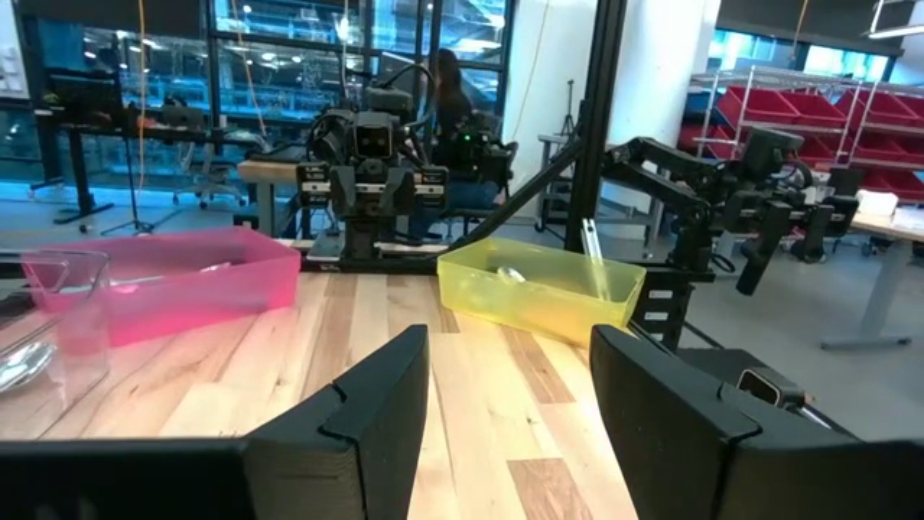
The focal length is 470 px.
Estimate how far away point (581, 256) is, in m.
0.723
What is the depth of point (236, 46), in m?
3.683
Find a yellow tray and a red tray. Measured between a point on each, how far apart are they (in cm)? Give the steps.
Yellow tray: at (569, 305), depth ≈ 55.2 cm
Red tray: at (771, 109), depth ≈ 403.3 cm
Difference across the image ≈ 289.5 cm
Depth difference = 403.3 − 55.2 = 348.1 cm
Straight-line distance = √(difference across the image² + depth difference²) = √(289.5² + 348.1²) = 452.8 cm
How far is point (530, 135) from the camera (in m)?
4.445
